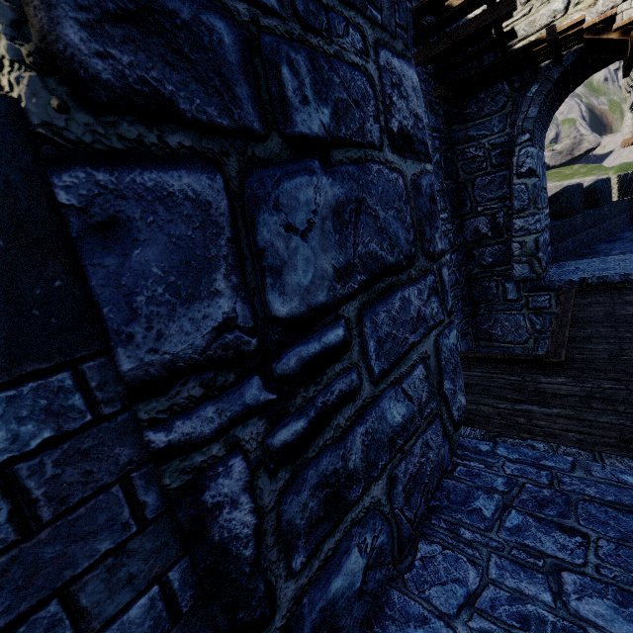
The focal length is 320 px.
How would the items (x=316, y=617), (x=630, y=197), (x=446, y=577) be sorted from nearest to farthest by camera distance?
(x=316, y=617), (x=446, y=577), (x=630, y=197)

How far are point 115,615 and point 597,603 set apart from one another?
1.86m

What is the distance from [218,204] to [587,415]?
10.1ft

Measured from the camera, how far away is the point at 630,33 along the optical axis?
15.1ft

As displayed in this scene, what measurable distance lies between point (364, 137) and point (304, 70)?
438mm

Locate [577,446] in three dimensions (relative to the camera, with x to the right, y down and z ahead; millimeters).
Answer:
(1819, 908, 2209)

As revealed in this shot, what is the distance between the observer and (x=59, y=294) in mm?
686

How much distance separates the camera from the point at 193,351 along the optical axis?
0.87 meters

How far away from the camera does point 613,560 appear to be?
150 cm

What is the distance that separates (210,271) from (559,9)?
8.46m

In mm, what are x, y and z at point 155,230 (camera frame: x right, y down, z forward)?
(-410, -218, 807)

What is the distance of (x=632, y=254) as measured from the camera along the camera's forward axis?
7.30 meters

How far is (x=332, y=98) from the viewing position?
1388mm

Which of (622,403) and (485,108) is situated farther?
(485,108)

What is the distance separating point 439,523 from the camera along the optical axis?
1.88 meters

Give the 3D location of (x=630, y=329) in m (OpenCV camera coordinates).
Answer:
(3.69, 0.16, 3.72)

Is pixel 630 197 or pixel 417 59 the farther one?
pixel 630 197

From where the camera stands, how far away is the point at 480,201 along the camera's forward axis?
23.7ft

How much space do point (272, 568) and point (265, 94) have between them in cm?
161

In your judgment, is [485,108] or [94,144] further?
[485,108]

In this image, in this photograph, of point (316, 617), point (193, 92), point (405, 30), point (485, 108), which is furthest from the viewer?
point (485, 108)

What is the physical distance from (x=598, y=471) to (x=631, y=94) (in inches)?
2323

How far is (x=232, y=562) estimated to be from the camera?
0.95 metres
